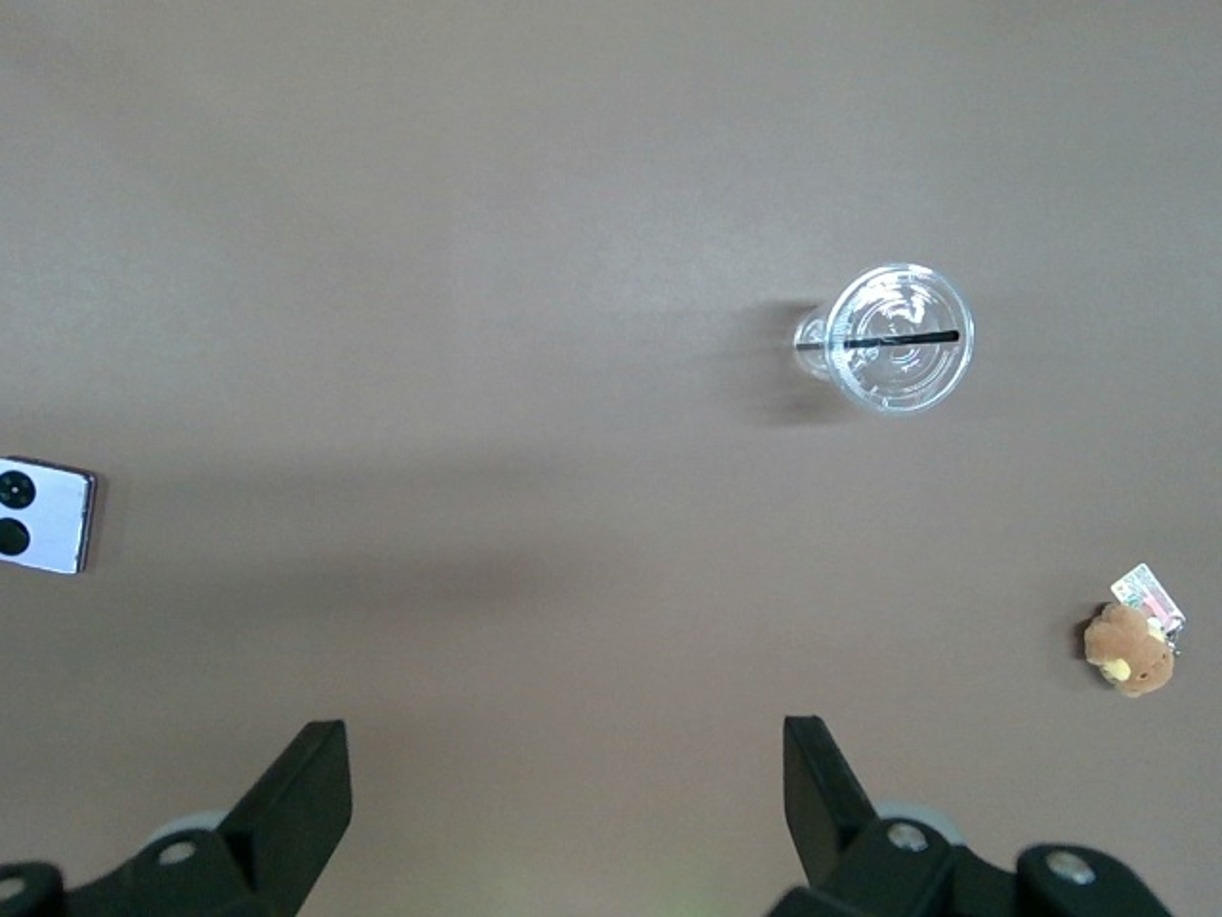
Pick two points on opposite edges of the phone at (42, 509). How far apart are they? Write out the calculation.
True size ~ 8.7 cm
Opposite edges: (35, 568), (49, 465)
Apparent size = sqrt((49 - 35)**2 + (568 - 465)**2) = 104 px
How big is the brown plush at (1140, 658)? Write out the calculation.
True size ~ 7.5 cm
Opposite edges: (1097, 618), (1165, 682)
Apparent size = sqrt((1165 - 1097)**2 + (682 - 618)**2) = 93 px
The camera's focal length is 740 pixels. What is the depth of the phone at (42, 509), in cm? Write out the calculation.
Distance = focal length * true size / apparent size = 740 * 8.7 / 104 = 61.9 cm
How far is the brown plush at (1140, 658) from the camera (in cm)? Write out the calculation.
Distance = focal length * true size / apparent size = 740 * 7.5 / 93 = 59.7 cm
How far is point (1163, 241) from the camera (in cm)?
60.2
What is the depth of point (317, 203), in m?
0.58
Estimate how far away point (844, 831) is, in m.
0.11
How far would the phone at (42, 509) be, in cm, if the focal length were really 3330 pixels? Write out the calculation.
Distance = focal length * true size / apparent size = 3330 * 8.7 / 104 = 278.6 cm
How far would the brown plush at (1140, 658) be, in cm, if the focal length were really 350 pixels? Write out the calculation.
Distance = focal length * true size / apparent size = 350 * 7.5 / 93 = 28.2 cm
